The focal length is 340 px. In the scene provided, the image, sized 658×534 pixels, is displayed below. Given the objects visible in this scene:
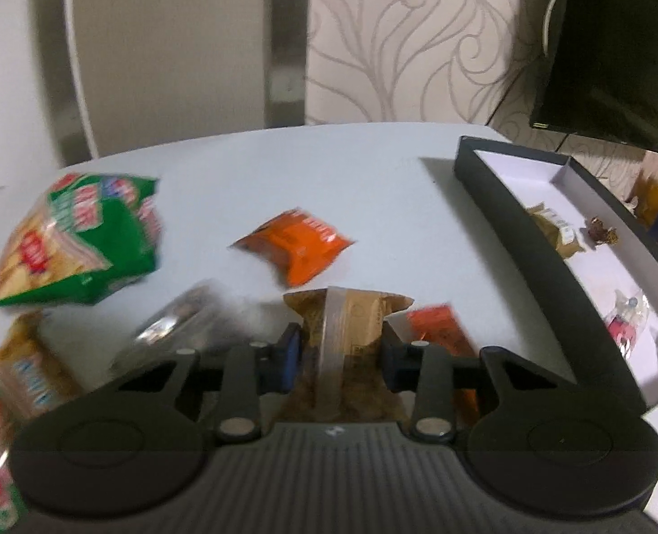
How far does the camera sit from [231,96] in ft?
1.355

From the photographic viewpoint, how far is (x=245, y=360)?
9.1cm

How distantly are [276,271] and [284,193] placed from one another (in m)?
0.096

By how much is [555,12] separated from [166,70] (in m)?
0.674

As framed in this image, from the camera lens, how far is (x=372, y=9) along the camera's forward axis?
1.335 ft

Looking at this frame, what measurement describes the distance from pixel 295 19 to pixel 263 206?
0.285 meters

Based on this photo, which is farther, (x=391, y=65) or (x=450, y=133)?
(x=391, y=65)

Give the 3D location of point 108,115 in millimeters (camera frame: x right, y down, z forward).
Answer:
(-322, -213, 370)

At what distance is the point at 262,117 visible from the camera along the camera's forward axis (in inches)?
17.64

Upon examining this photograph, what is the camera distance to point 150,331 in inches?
6.64

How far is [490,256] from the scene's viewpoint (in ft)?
0.794

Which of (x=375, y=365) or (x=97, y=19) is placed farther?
(x=97, y=19)

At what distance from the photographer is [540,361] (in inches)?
6.85

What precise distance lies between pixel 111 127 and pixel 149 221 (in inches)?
13.08

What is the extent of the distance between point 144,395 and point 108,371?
0.122 meters

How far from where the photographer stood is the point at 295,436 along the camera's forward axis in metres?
0.059

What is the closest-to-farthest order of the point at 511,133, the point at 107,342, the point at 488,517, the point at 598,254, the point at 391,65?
1. the point at 488,517
2. the point at 107,342
3. the point at 598,254
4. the point at 391,65
5. the point at 511,133

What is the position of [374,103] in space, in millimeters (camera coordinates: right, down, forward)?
(78, -284, 533)

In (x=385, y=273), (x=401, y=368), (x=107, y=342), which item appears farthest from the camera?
(x=385, y=273)

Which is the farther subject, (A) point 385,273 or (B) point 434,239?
(B) point 434,239

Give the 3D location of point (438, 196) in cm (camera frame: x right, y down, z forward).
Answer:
(10.3, -6.6, 29.9)

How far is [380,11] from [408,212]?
1.251 feet

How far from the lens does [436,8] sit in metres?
0.418
